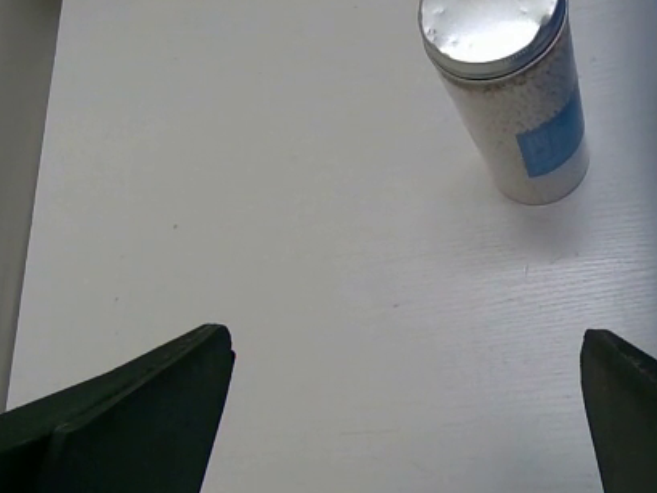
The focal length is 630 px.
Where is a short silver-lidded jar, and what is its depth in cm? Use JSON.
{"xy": [495, 0], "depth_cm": 24.4}
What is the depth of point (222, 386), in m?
0.148
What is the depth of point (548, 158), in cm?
32.0
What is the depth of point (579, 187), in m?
0.372
